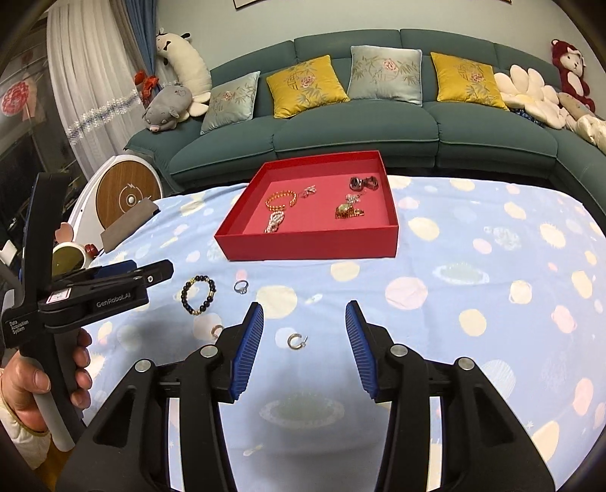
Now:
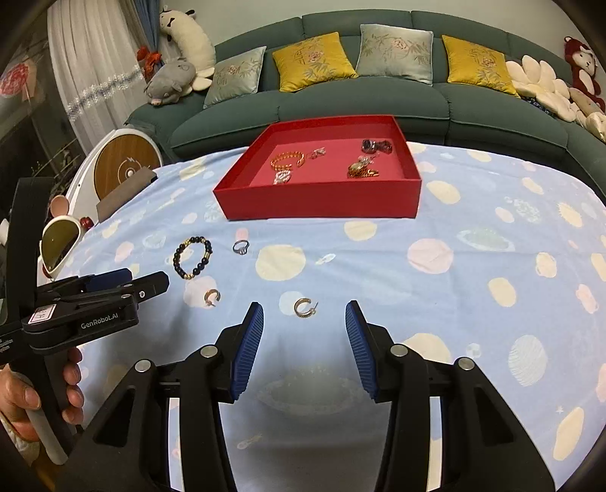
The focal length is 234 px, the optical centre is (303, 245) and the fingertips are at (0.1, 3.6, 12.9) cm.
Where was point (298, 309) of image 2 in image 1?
[290, 343]
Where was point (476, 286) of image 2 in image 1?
[447, 318]
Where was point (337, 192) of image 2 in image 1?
[325, 235]
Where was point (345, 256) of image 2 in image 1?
[331, 295]
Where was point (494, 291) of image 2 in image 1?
[464, 322]
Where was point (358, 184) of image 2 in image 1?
[343, 228]
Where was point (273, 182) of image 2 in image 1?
[268, 224]
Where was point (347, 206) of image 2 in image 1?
[333, 248]
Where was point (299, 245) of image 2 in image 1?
[291, 286]
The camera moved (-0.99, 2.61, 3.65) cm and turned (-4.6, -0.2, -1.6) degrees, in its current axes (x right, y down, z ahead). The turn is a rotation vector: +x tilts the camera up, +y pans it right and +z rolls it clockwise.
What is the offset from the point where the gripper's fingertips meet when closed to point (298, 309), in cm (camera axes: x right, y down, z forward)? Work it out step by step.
Same point in image 1: (290, 343)
Lens distortion: too large to triangulate
Depth by eye ≈ 19.3 cm
Right of the camera ≈ -0.4 cm
Down from the camera ≈ 5.5 cm
Offset = (right, down, depth) - fingertips = (-0.4, 5.5, 19.3) - (0.1, 3.6, 12.9) = (-0.5, 1.9, 6.4) cm
Between the fingers? no
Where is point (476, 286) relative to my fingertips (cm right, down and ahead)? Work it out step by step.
Same point in image 1: (447, 318)
Lens distortion: too large to triangulate
Depth by eye ≈ 16.5 cm
Right of the camera ≈ 15.5 cm
Down from the camera ≈ 3.7 cm
Offset = (right, down, depth) - fingertips = (15.5, 3.7, 16.5) - (0.1, 3.6, 12.9) = (15.4, 0.1, 3.6) cm
Between the fingers? no
